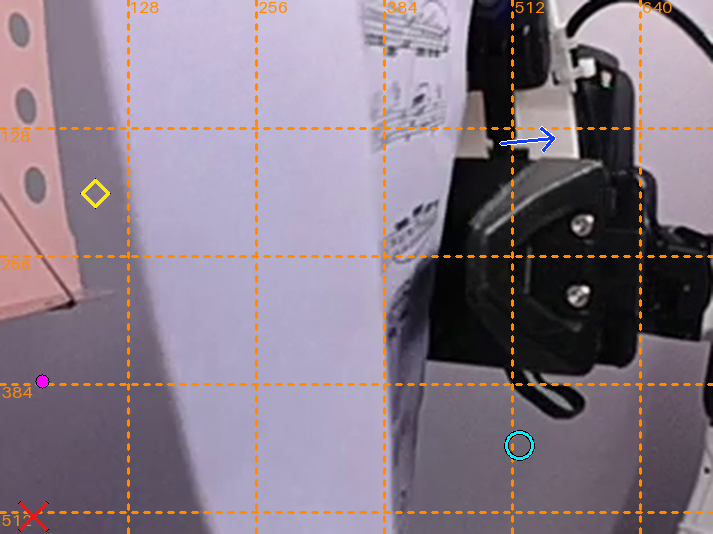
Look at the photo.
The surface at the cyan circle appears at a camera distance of 71.4 cm.
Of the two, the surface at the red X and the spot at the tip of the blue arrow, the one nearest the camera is the spot at the tip of the blue arrow.
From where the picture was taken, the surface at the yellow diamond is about 78.5 cm away.
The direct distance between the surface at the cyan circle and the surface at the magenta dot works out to 51.7 cm.
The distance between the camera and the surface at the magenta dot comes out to 81.9 cm.
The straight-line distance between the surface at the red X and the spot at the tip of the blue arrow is 78.4 cm.
